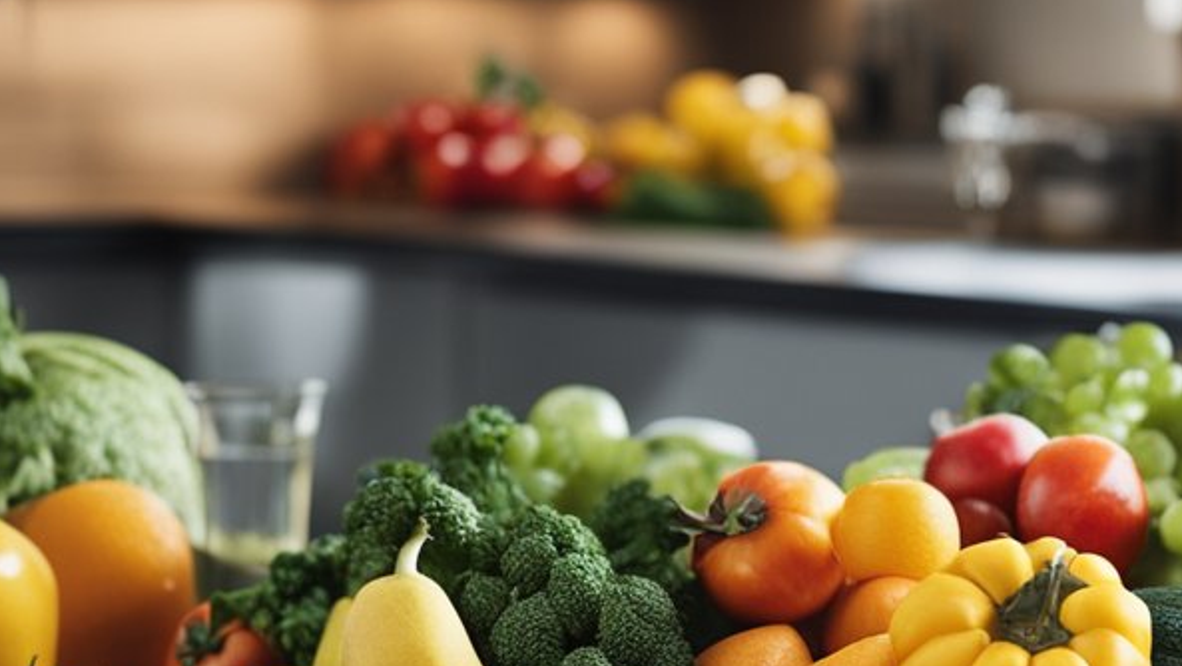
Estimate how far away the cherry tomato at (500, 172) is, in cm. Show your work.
Edges: (502, 131), (502, 207)
Actual size ≈ 12.4 cm
Apparent size = 207 − 131 = 76 px
Focal length ≈ 3290 px
Depth = focal length × actual size / apparent size = 3290 × 12.4 / 76 = 536.8 cm
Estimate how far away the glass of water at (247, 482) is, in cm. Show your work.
Edges: (242, 384), (242, 585)
Actual size ≈ 12.0 cm
Apparent size = 585 − 384 = 201 px
Depth = focal length × actual size / apparent size = 3290 × 12.0 / 201 = 196.4 cm
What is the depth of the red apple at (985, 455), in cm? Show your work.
Edges: (932, 443), (1047, 442)
Actual size ≈ 5.8 cm
Apparent size = √((1047 − 932)² + (443 − 442)²) = 115 px
Depth = focal length × actual size / apparent size = 3290 × 5.8 / 115 = 165.9 cm
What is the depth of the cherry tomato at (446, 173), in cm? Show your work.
Edges: (449, 130), (449, 208)
Actual size ≈ 12.7 cm
Apparent size = 208 − 130 = 78 px
Depth = focal length × actual size / apparent size = 3290 × 12.7 / 78 = 535.7 cm
